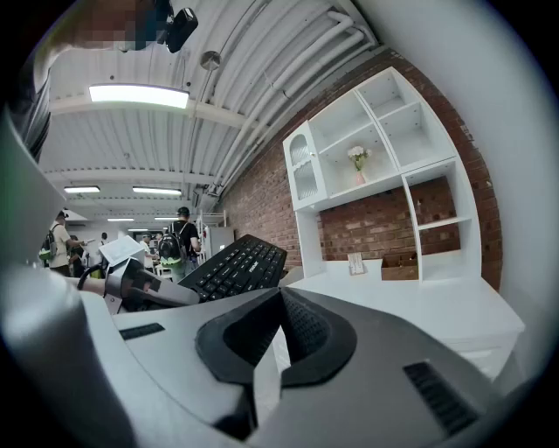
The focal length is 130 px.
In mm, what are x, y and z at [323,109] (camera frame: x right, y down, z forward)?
(307, -805, 749)

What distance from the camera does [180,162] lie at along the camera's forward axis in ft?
7.644

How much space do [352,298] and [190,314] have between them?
0.647 meters

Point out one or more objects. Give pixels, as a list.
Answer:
- keyboard [237, 267]

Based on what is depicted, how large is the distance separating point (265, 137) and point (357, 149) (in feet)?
5.116

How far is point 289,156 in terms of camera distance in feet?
3.366

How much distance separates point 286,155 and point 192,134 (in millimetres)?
1920

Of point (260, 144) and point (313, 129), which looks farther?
point (260, 144)

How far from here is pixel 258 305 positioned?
78 millimetres

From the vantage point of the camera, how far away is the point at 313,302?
0.082 m

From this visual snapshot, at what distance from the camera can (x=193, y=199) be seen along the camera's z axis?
365.1cm

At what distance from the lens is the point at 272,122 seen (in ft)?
5.220

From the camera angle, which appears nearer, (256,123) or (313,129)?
(313,129)

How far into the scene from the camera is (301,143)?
36.74 inches

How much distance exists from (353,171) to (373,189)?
244 mm

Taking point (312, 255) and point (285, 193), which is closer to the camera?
point (312, 255)

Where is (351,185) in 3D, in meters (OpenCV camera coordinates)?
(0.506, -0.261, 0.858)

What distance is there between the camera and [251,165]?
2274 mm
